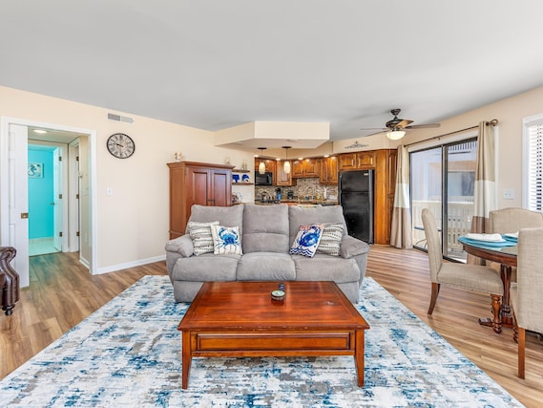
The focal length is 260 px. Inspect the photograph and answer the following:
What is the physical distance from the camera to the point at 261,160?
7175 mm

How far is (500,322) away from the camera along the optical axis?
241cm

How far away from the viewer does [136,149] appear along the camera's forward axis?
14.1ft

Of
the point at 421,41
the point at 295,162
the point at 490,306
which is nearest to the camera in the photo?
the point at 421,41

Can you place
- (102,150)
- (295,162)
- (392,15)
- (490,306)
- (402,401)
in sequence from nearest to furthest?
1. (402,401)
2. (392,15)
3. (490,306)
4. (102,150)
5. (295,162)

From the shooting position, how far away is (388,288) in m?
3.39

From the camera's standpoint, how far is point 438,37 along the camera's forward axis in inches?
87.6

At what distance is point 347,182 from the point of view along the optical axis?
254 inches

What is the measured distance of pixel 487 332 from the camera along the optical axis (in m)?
2.37

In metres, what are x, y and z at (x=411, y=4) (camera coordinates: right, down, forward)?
(0.93, -1.33, 1.81)

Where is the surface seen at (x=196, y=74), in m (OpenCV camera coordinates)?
(-0.81, -1.39, 2.80)

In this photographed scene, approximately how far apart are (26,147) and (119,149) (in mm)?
1125

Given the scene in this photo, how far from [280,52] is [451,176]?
13.1ft

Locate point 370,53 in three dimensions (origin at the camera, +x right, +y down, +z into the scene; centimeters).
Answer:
(90, -137, 247)

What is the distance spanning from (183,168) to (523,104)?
4760 millimetres

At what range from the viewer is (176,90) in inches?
127

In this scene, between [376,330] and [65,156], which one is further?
[65,156]

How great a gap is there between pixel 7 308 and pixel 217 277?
6.74 feet

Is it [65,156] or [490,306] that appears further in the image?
[65,156]

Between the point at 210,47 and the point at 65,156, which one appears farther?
the point at 65,156

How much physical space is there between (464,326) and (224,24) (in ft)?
10.6

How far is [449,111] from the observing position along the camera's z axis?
14.0 ft

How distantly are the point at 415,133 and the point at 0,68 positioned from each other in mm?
6329
